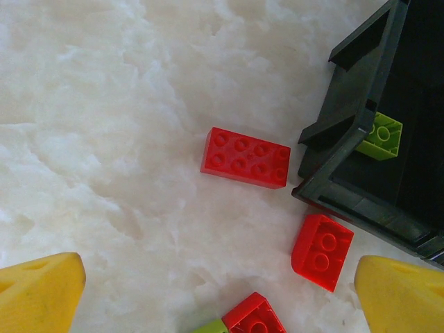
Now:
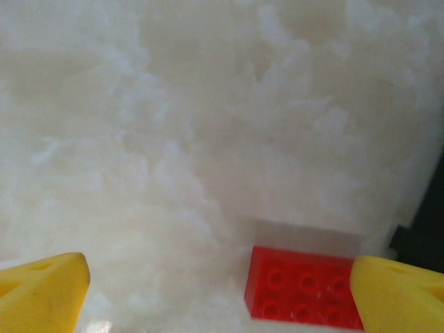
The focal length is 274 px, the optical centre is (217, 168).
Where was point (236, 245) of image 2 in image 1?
[195, 133]
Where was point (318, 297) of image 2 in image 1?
[250, 156]
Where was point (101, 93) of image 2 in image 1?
[111, 25]
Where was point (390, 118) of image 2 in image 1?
[294, 68]
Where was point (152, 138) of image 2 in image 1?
[143, 57]
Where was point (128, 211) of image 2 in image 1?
[121, 100]
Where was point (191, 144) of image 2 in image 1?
[168, 64]
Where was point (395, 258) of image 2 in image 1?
[304, 155]
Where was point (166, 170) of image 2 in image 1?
[151, 77]
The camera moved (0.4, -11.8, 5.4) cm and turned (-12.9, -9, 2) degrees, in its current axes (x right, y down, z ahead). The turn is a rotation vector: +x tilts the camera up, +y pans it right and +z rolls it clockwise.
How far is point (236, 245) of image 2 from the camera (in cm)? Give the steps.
In image 1: (195, 133)
Lens distortion: small
Corrected for the turn = (195, 133) rotated by (12.9, 9, -2) degrees = (236, 67)
Parallax in y = 67 - 245 = -178 px
Pixels from centre = 67 - 168 = -101 px
Depth = (focal length × move down - pixels from centre × move ahead) / parallax = (274 × (-11.8) - (-101) × 5.4) / (-178) = (-3233.2 - (-545.4)) / (-178) = -2687.8 / (-178) = 15.1 cm
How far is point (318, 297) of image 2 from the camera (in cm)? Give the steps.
In image 1: (250, 156)
Lens distortion: small
Corrected for the turn = (250, 156) rotated by (12.9, 9, -2) degrees = (296, 89)
Parallax in y = 89 - 297 = -208 px
Pixels from centre = 89 - 168 = -79 px
Depth = (focal length × move down - pixels from centre × move ahead) / parallax = (274 × (-11.8) - (-79) × 5.4) / (-208) = (-3233.2 - (-426.6)) / (-208) = -2806.6 / (-208) = 13.5 cm
